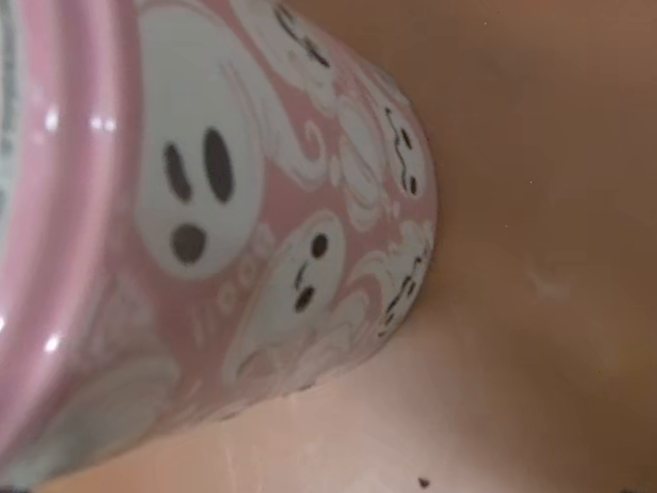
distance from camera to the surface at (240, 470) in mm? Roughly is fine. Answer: 188
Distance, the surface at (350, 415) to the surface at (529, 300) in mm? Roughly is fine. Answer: 52
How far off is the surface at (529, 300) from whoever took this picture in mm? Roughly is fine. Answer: 158
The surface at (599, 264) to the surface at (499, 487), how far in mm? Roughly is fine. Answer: 52
